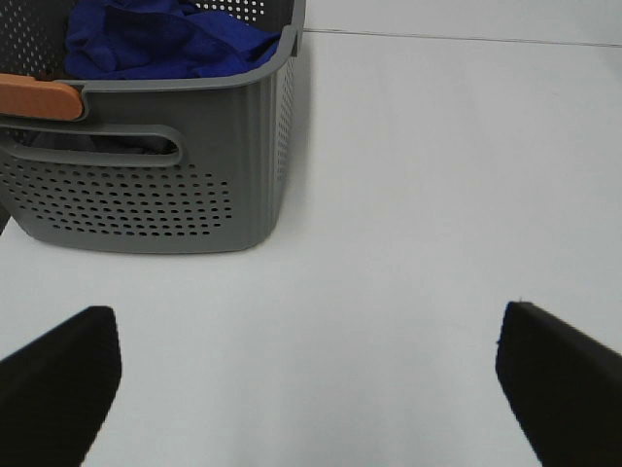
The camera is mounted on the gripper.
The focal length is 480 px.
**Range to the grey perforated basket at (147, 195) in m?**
0.360

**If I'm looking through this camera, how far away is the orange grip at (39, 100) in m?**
0.282

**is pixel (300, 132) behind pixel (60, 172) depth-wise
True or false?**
True

